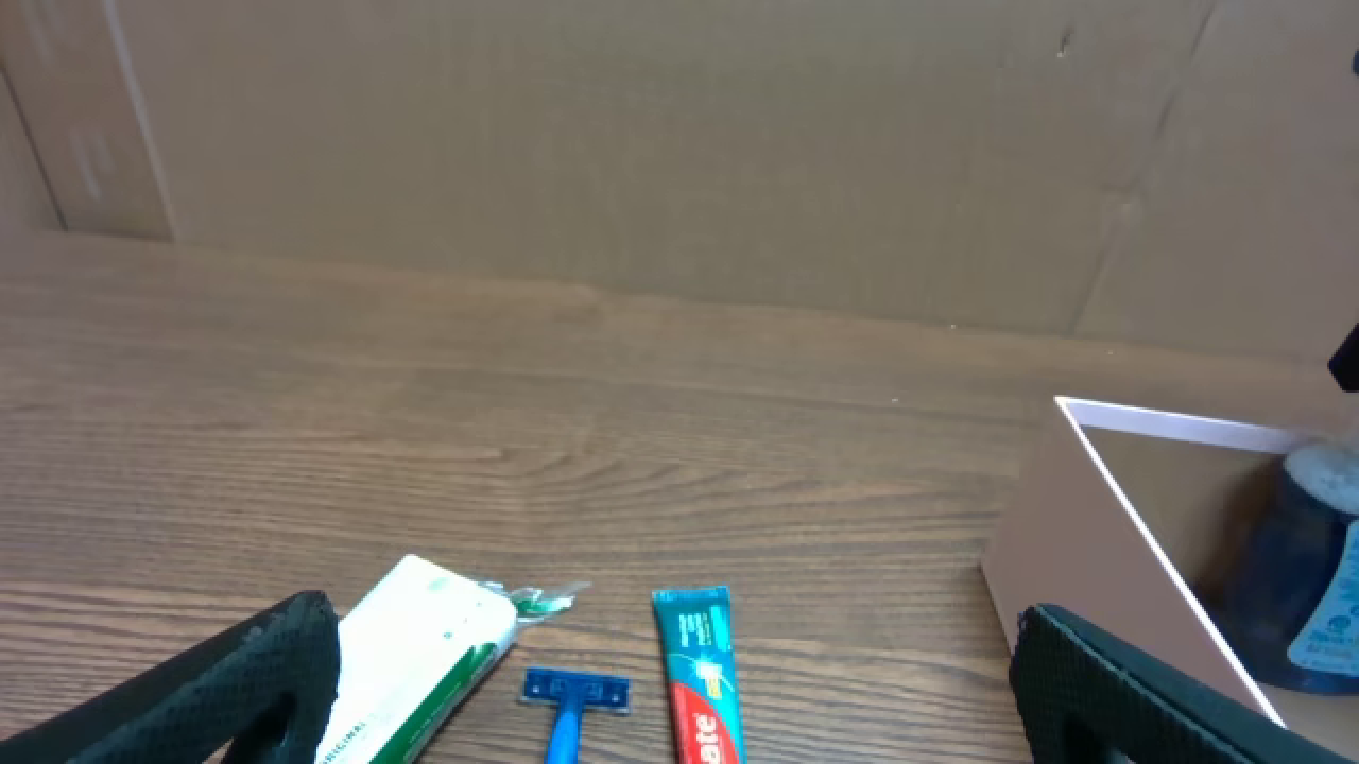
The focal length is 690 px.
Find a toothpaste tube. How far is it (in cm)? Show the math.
Pixel: (691, 612)
Edges: (670, 679), (736, 673)
Size in the image = √((736 − 670)² + (679 − 673)²) = 66 px
Real size ≈ 2.6 cm
Depth = focal length × real size ÷ size in the image = 690 × 2.6 ÷ 66 = 27.2 cm
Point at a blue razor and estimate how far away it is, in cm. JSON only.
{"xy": [578, 690], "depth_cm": 26.0}
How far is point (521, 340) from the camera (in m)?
0.52
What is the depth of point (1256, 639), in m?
0.30
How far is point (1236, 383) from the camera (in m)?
0.58
